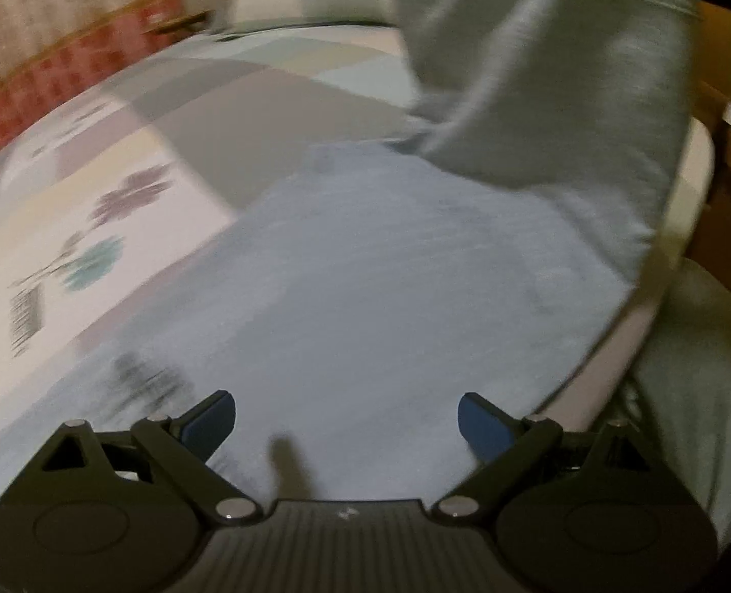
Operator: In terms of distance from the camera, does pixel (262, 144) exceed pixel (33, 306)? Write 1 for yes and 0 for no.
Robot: 1
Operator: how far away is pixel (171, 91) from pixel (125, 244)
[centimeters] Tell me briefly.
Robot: Around 47.2 cm.
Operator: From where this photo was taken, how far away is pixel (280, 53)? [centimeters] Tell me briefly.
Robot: 62.4 cm or so.
